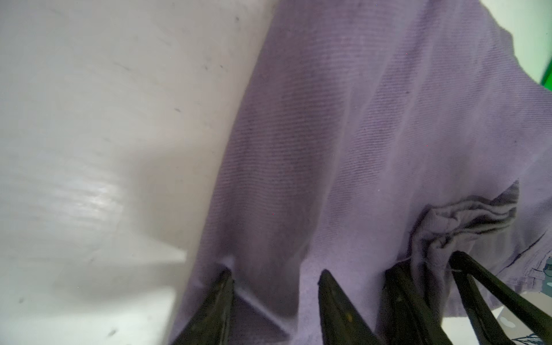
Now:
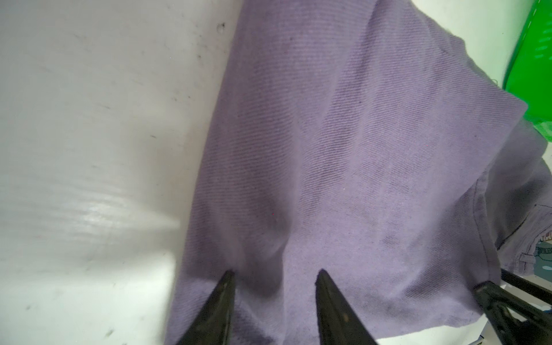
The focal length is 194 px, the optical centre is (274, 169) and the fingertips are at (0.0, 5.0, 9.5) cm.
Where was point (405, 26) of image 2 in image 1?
[463, 9]
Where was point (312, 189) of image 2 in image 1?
[343, 187]
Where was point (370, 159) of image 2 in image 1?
[406, 158]
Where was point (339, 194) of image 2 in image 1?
[372, 195]
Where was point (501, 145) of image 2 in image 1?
[541, 153]
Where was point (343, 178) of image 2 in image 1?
[378, 178]
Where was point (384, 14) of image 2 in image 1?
out of view
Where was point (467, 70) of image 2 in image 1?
[517, 68]
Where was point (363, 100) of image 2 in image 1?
[410, 90]
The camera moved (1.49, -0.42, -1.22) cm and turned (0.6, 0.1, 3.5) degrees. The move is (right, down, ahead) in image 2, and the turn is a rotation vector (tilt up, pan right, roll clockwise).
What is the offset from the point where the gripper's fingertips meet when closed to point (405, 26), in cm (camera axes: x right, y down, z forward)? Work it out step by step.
Match in image 1: (463, 9)
Lens distortion: small
Without the rotation = (463, 9) rotated by (-0.6, -0.1, -3.5) degrees = (451, 2)
Shift in x = 451 − 405 = 46 px
Pixels from centre = 451 − 274 = 177 px
Depth = (focal length × move right − pixels from centre × move ahead) / shift = (194 × 1.49 − 177 × (-1.22)) / 46 = (289.06 − (-215.94)) / 46 = 505 / 46 = 11.0 cm
Right of the camera ≈ 7.4 cm
Down from the camera ≈ -7.6 cm
From the fingertips = (right, down, depth) − fingertips = (7.4, -7.6, 11.0) − (0.0, 5.0, 9.5) = (7.4, -12.6, 1.5) cm
If I closed now, would that point be between the fingertips? no
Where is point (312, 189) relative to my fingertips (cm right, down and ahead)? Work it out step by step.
Match in image 1: (343, 187)
Lens distortion: small
Without the rotation = (343, 187) rotated by (-0.6, -0.1, -3.5) degrees = (344, 185)
Shift in x = 344 − 312 = 32 px
Pixels from centre = 344 − 274 = 70 px
Depth = (focal length × move right − pixels from centre × move ahead) / shift = (194 × 1.49 − 70 × (-1.22)) / 32 = (289.06 − (-85.4)) / 32 = 374.46 / 32 = 11.7 cm
Right of the camera = (x − centre x) × depth / focal length = (312 − 274) × 11.7 / 194 = 2.3 cm
Down from the camera = (y − centre y) × depth / focal length = (189 − 169) × 11.7 / 194 = 1.2 cm
From the fingertips = (right, down, depth) − fingertips = (2.3, 1.2, 11.7) − (0.0, 5.0, 9.5) = (2.3, -3.8, 2.2) cm
If I closed now, would that point be between the fingertips? no
